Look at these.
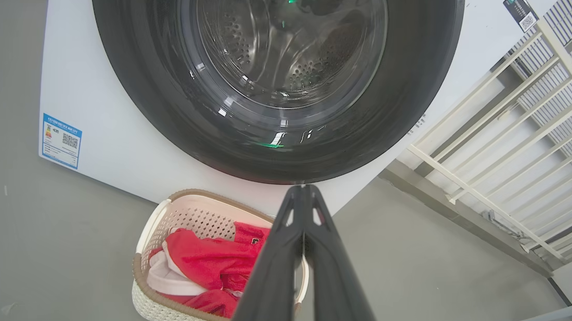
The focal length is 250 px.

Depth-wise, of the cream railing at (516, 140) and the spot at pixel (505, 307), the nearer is the spot at pixel (505, 307).
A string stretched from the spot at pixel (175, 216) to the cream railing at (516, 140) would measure 2.09 m.
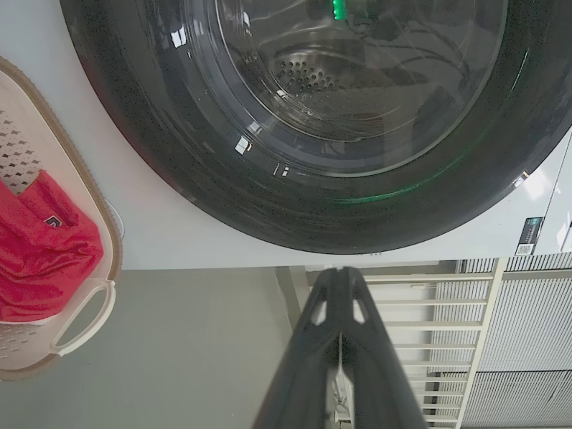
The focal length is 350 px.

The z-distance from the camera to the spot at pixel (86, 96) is 0.42 m.
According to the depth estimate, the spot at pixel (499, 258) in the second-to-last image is 1.82 m from the camera.
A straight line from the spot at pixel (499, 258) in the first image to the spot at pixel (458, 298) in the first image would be 1.20 m long.
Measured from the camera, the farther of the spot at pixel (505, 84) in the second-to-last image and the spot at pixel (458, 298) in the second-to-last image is the spot at pixel (505, 84) in the second-to-last image.
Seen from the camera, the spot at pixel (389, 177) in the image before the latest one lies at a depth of 1.58 m.
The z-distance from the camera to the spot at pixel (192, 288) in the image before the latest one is 0.45 m.
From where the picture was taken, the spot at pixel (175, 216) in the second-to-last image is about 0.54 m away.
